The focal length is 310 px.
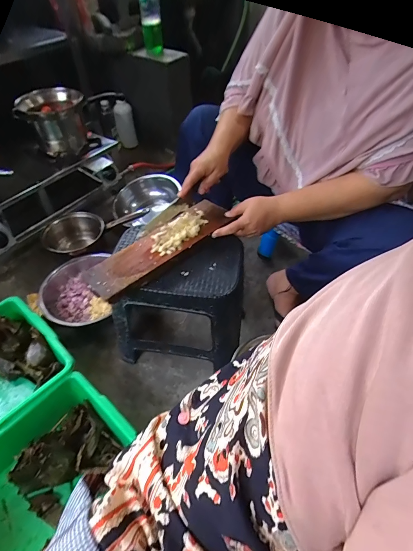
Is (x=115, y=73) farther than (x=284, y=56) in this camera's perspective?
Yes

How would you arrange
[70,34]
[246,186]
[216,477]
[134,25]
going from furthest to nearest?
[134,25] > [70,34] > [246,186] > [216,477]

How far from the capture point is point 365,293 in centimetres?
14.8

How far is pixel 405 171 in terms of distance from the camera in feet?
1.889

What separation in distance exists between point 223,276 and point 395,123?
16.34 inches

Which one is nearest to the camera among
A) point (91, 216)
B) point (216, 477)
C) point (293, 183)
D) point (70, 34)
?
point (216, 477)

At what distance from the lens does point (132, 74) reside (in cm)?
130.4

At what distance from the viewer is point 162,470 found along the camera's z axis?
0.229 metres

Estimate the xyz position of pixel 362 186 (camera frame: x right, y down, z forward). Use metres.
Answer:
(0.304, -0.173, 0.606)

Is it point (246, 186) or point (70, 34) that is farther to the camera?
point (70, 34)

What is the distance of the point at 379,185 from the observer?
59.4cm

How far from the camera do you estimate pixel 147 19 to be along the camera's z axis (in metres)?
1.193

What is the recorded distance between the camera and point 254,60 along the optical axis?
670 millimetres

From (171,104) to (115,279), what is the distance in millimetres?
997

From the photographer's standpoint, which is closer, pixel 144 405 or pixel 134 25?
pixel 144 405

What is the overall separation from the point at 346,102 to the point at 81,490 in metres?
0.700

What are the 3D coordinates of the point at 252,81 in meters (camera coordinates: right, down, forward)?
(0.103, -0.432, 0.692)

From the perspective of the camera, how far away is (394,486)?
0.116 metres

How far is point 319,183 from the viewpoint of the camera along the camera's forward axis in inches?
25.35

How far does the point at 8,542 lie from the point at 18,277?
69.1cm

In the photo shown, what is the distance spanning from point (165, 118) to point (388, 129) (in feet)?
3.368

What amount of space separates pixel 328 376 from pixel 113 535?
0.601 feet

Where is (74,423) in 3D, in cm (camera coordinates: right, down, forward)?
(-29.2, 32.8, 68.6)
